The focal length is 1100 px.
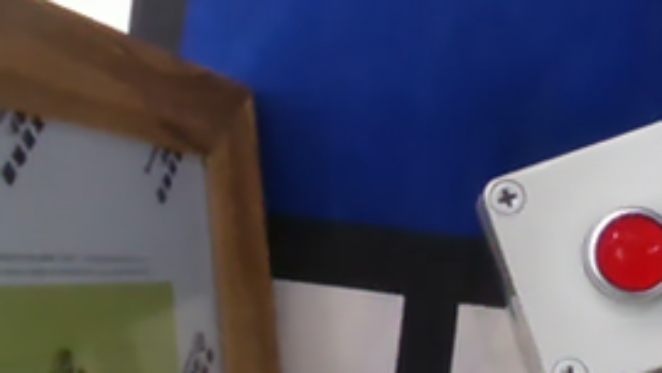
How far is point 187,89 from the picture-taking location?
0.39 m

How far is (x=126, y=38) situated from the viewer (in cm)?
34.3

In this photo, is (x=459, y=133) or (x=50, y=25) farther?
(x=459, y=133)

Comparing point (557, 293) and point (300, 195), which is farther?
point (300, 195)

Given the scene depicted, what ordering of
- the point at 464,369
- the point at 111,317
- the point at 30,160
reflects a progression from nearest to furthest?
the point at 30,160 → the point at 111,317 → the point at 464,369

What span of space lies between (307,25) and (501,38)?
76mm

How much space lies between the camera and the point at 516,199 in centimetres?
34.7

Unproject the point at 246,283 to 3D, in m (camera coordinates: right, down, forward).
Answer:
(-0.031, 0.036, 0.413)

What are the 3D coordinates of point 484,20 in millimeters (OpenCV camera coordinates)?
(60, -65, 437)

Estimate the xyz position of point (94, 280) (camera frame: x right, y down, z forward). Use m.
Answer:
(-0.068, 0.027, 0.328)

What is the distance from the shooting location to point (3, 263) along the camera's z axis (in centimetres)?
28.9

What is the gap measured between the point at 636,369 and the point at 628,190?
0.186 feet

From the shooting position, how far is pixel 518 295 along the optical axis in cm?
34.3

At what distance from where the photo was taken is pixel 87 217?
1.083 ft

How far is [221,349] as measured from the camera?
1.322ft

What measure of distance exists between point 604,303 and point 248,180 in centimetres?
14.9

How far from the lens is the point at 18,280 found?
0.963 feet

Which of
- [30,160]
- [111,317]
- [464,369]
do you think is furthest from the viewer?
[464,369]

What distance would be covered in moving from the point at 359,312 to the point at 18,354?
6.56 inches

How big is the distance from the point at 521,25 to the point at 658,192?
0.12 m

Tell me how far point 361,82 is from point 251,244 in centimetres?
7.7

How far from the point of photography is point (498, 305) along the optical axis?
16.77 inches

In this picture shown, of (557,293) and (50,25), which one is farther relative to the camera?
(557,293)
